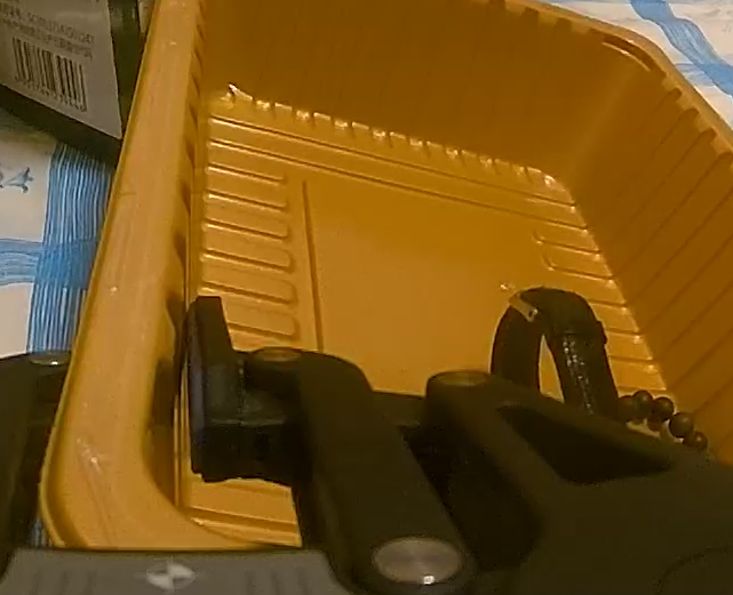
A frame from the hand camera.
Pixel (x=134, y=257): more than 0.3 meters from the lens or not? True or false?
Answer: False
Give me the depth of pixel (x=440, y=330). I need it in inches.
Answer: 10.4 inches
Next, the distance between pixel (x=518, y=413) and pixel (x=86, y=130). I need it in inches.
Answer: 11.8 inches
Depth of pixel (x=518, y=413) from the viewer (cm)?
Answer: 9.3 centimeters
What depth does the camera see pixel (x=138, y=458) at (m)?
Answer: 0.104 meters
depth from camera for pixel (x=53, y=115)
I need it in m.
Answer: 0.353 meters
